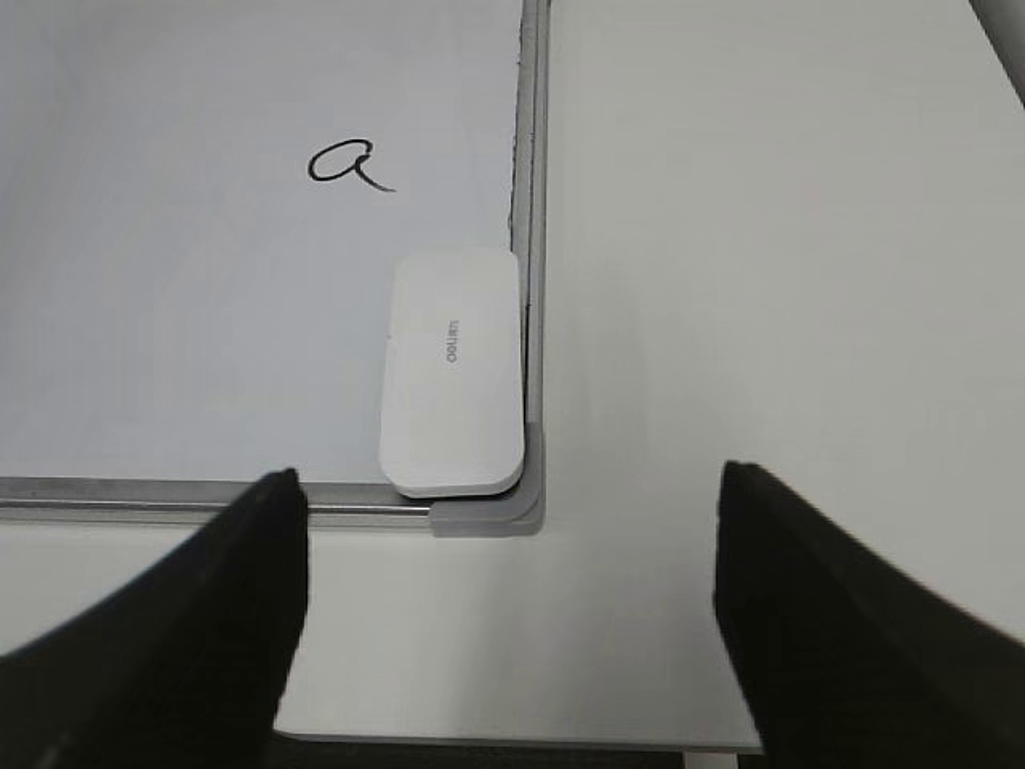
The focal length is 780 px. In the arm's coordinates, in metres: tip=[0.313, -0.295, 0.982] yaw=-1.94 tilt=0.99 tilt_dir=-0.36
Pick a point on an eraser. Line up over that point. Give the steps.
Eraser: at (457, 369)
Going straight down, the gripper lands at: (513, 720)
Offset right in the image ≈ -0.022 m
Offset up in the image ≈ 0.136 m
Image right, in the arm's axes = (cos(yaw), sin(yaw)) = (cos(-1.94), sin(-1.94)) = (-0.361, -0.933)
Image up, in the arm's axes = (-sin(yaw), cos(yaw)) = (0.933, -0.361)
Move = offset right · image right + offset up · image up = -0.022 · (-0.361, -0.933) + 0.136 · (0.933, -0.361) = (0.135, -0.029) m
Goal = tip + move = (0.313, -0.295) + (0.135, -0.029) = (0.448, -0.324) m
Length of the move = √(0.135² + (-0.029)²) = 0.138 m
Lined up before the move (within 0.02 m)? 0.138 ≥ 0.02, so no
